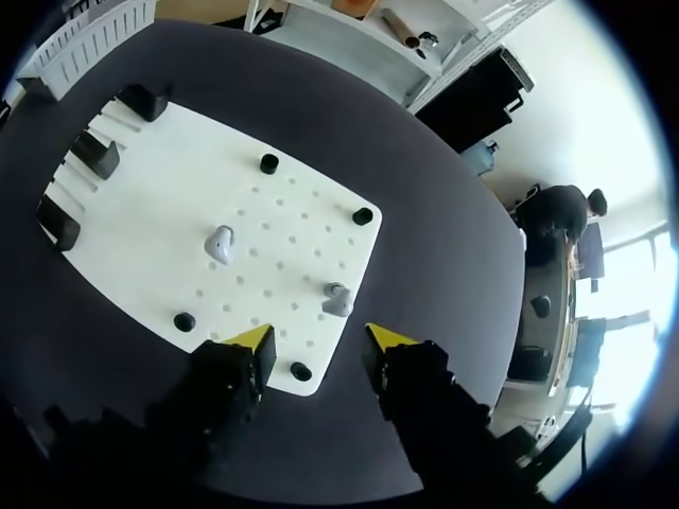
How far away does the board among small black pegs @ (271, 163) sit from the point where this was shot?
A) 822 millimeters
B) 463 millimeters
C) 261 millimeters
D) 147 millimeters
D

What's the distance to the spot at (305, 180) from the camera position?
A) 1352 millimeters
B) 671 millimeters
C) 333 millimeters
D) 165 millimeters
D

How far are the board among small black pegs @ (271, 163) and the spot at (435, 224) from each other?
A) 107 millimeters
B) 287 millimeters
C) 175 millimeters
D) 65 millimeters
C

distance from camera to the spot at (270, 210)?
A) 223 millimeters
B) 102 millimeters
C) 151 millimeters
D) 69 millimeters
C

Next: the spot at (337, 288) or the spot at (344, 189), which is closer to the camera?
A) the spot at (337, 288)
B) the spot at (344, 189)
A

